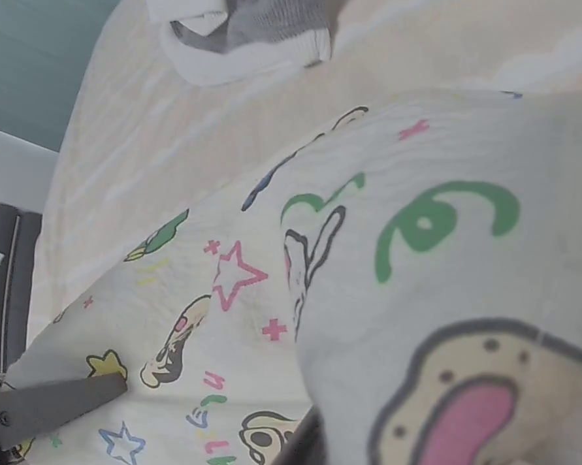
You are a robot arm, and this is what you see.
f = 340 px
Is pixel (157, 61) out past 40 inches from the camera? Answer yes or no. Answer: no
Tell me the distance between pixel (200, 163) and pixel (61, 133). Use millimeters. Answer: 2372 millimeters
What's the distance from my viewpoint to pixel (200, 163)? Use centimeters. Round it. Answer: 28 centimeters
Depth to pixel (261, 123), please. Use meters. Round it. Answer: 0.23 meters
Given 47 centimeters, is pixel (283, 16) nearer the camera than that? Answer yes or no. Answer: yes
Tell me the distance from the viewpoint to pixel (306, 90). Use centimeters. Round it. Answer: 21 centimeters
